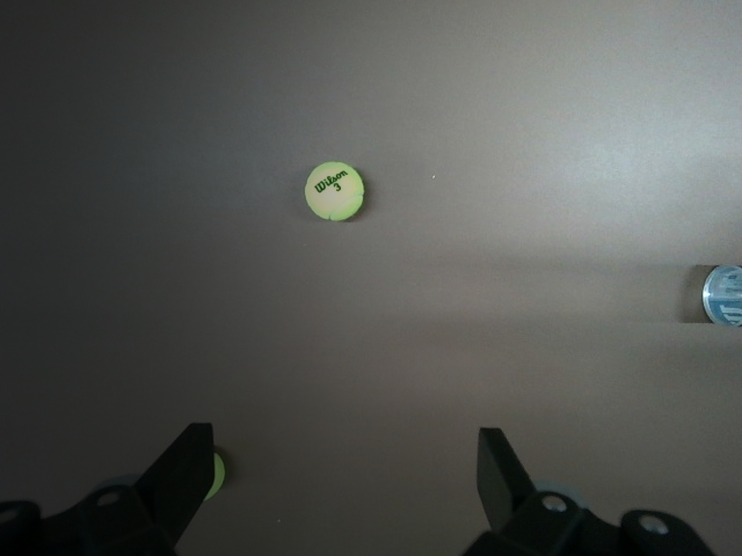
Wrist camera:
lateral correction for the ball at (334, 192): left
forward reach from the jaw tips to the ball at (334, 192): 0.36 meters
